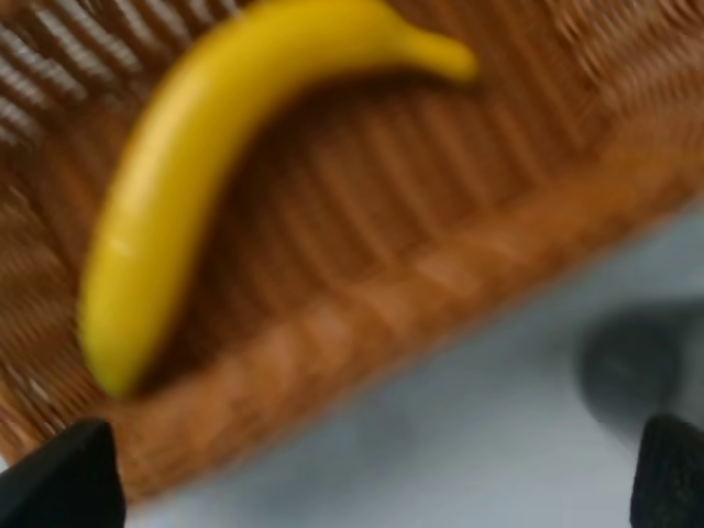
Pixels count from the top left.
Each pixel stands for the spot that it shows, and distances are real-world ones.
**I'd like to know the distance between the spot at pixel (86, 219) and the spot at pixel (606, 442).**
250 millimeters

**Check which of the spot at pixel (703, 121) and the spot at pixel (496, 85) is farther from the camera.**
the spot at pixel (496, 85)

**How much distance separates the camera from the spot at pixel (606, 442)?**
295 millimeters

